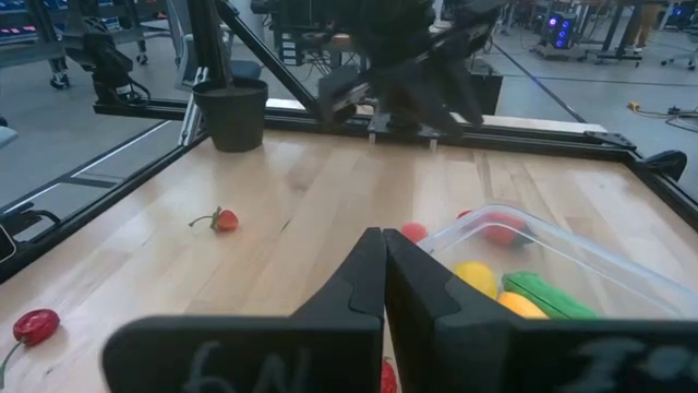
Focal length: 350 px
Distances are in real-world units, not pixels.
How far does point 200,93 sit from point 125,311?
They're about 38.4 cm apart.
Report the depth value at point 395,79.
It's roughly 29.1 cm from the lens.
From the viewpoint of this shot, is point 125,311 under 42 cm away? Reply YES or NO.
YES
